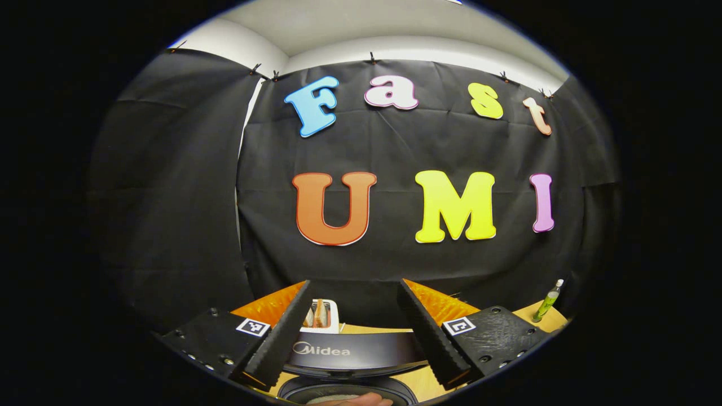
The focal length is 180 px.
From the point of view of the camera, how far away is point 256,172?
637mm

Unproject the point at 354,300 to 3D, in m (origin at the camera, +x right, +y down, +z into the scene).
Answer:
(-0.028, 0.412, 0.595)

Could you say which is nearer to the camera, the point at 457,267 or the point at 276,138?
the point at 457,267

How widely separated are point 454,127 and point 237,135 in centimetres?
92.5

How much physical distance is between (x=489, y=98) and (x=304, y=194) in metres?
0.988

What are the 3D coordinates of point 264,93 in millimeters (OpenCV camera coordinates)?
(-509, -670, 653)

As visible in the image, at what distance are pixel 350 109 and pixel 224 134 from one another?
0.556m

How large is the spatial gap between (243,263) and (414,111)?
1.006 meters

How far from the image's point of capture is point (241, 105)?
57.2 cm

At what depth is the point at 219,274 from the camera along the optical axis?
49.9 cm

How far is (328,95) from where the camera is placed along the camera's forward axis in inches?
24.91

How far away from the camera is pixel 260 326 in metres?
0.062

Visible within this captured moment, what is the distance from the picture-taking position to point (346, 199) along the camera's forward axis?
627 mm

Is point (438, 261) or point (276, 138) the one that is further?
point (276, 138)

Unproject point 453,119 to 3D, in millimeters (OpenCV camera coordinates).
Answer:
(376, -399, 581)

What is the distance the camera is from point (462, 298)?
22.22 inches

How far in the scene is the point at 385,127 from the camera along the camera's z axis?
0.625m

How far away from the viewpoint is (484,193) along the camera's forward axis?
1.895ft

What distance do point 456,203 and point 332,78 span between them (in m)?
0.832

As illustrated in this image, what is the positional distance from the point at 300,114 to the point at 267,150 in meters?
0.224
